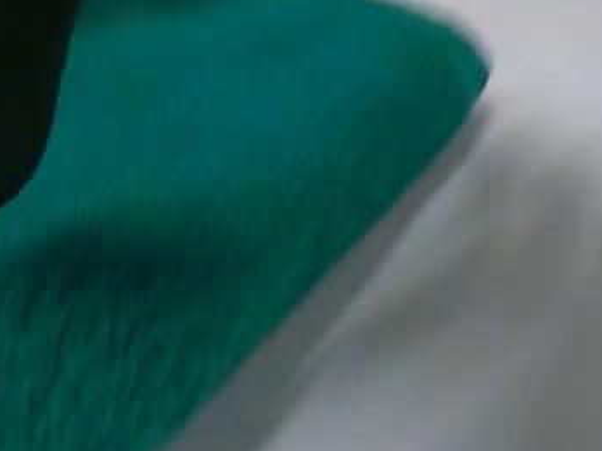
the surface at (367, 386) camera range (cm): 16.3
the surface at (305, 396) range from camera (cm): 16.1
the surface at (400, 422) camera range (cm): 15.6
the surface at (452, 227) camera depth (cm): 20.8
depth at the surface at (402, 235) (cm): 20.4
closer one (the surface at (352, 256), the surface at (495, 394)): surface at (495, 394)
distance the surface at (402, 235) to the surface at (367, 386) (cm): 5.5
